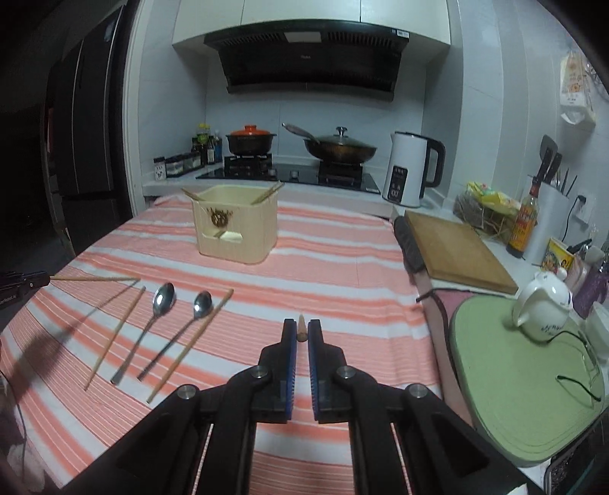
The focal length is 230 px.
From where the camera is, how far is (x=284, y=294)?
0.40 m

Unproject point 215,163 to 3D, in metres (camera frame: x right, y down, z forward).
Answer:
(-0.499, -0.589, 1.225)

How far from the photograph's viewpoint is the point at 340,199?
73.2 centimetres

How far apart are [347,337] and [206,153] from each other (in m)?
1.26

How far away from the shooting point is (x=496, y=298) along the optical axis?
288 millimetres

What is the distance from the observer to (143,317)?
0.32 m

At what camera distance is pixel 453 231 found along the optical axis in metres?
0.51

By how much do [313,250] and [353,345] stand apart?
0.26 meters

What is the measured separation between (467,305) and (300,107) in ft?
4.07

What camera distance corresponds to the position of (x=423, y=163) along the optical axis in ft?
2.04

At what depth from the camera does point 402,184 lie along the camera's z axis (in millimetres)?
665

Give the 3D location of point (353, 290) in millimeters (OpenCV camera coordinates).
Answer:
(94, 49, 411)

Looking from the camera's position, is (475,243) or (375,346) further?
(475,243)

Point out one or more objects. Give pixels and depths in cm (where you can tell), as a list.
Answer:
- wooden cutting board (455, 251): 40.7 cm
- white teapot (542, 310)
- green mat (514, 400)

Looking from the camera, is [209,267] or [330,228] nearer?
[209,267]

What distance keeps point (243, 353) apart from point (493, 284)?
43.8 centimetres

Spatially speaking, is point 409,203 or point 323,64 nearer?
point 409,203

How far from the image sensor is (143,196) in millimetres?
856
